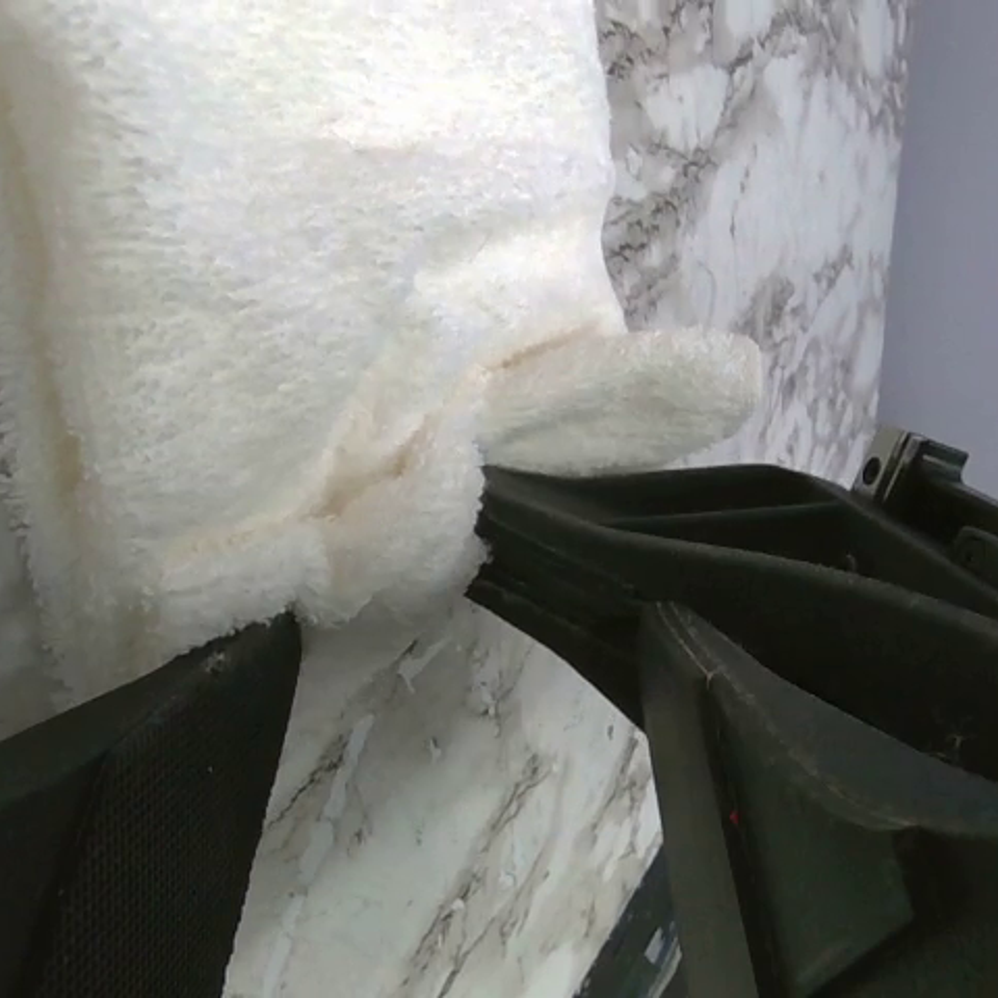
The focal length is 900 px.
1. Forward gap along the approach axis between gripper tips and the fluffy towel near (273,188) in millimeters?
39 millimeters ahead.
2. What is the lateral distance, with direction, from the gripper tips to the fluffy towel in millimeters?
Roughly 26 millimeters to the left for the fluffy towel.
